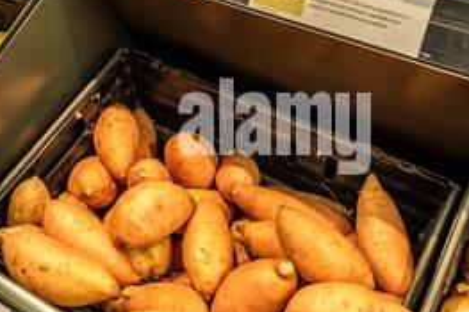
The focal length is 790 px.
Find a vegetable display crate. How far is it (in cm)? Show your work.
Location: (289, 172)
Opposite edges: (47, 136), (443, 225)
Span in pixels = sqrt((443 - 47)^2 + (225 - 136)^2) = 406 px
Real span: about 52.9 cm
Depth = focal length * real span / span in pixels = 790 * 52.9 / 406 = 102.9 cm
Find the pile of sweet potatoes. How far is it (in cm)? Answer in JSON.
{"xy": [213, 262], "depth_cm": 89.1}
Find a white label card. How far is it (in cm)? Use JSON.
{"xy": [345, 2], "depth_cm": 76.1}
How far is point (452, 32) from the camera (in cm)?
71.8
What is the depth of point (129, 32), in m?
1.18
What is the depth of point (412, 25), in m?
0.73
